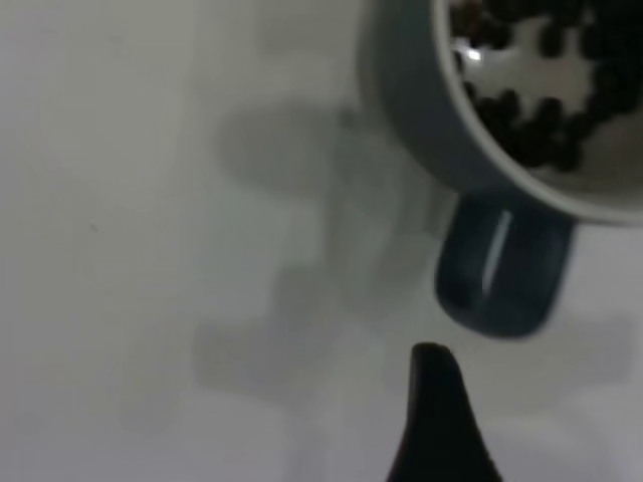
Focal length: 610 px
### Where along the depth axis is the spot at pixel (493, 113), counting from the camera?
about 20.9 centimetres

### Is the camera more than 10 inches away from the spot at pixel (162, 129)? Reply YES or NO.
NO

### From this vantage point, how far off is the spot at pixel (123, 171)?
about 21.1 centimetres

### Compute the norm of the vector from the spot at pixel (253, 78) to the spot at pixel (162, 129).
about 3.5 centimetres

